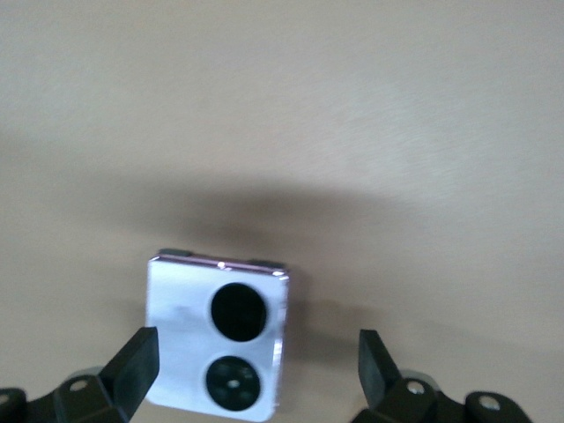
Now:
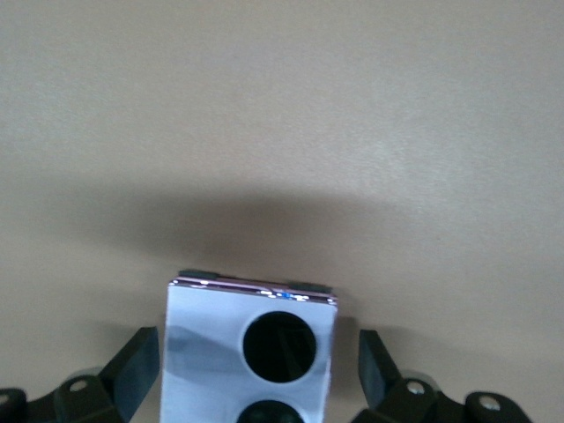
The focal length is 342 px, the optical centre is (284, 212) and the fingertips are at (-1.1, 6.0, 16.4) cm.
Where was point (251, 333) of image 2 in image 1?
[216, 301]
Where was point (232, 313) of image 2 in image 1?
[199, 284]
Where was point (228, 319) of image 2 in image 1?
[196, 289]
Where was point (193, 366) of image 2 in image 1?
[169, 328]
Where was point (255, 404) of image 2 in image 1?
[219, 359]
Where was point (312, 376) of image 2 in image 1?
[266, 338]
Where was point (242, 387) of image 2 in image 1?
[208, 345]
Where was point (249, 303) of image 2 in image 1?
[212, 276]
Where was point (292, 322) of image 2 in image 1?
[248, 292]
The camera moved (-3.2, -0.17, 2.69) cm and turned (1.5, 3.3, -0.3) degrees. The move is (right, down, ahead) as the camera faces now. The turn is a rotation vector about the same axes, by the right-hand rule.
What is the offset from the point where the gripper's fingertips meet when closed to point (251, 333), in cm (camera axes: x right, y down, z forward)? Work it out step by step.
Match in image 1: (216, 301)
Lens distortion: small
Without the rotation = (216, 301) rotated by (-1.5, -3.3, 0.3) degrees = (194, 311)
Disparity in x = 194 - 251 = -57 px
Pixels from centre = 194 - 284 = -90 px
Depth = (focal length × move right - pixels from centre × move ahead) / disparity = (342 × (-3.2) - (-90) × 2.69) / (-57) = (-1094.4 - (-242.1)) / (-57) = -852.3 / (-57) = 15.0 cm
Right of the camera = (x - centre x) × depth / focal length = (251 - 284) × 15.0 / 342 = -1.4 cm
Down from the camera = (y - centre y) × depth / focal length = (333 - 212) × 15.0 / 342 = 5.3 cm
Offset = (right, down, depth) - fingertips = (-1.4, 5.3, 15.0) - (-1.1, 6.0, 16.4) = (-0.3, -0.7, -1.4) cm
Is that point where the fingertips would close? yes
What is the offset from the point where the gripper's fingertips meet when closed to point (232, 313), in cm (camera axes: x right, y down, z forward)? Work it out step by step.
Match in image 1: (199, 284)
Lens distortion: small
Without the rotation = (199, 284) rotated by (-1.5, -3.3, 0.3) degrees = (177, 294)
Disparity in x = 177 - 232 = -55 px
Pixels from centre = 177 - 284 = -107 px
Depth = (focal length × move right - pixels from centre × move ahead) / disparity = (342 × (-3.2) - (-107) × 2.69) / (-55) = (-1094.4 - (-287.83)) / (-55) = -806.57 / (-55) = 14.7 cm
Right of the camera = (x - centre x) × depth / focal length = (232 - 284) × 14.7 / 342 = -2.2 cm
Down from the camera = (y - centre y) × depth / focal length = (313 - 212) × 14.7 / 342 = 4.3 cm
Offset = (right, down, depth) - fingertips = (-2.2, 4.3, 14.7) - (-1.1, 6.0, 16.4) = (-1.1, -1.7, -1.7) cm
Is that point where the fingertips would close? no
